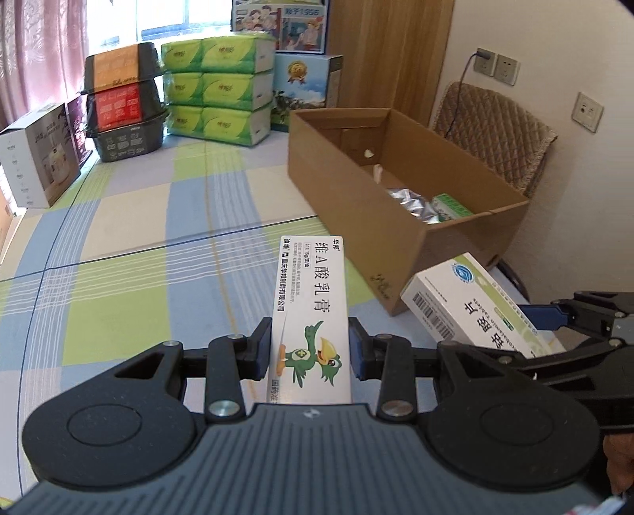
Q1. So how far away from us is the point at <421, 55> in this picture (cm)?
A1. ~77.2 centimeters

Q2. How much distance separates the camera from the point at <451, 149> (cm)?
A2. ~41.0 centimeters

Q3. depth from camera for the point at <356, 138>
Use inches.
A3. ~20.6 inches

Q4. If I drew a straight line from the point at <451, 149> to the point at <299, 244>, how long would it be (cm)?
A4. ~36.6 centimeters

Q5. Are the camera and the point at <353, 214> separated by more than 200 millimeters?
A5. yes

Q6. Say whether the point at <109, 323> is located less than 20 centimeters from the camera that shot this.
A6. no

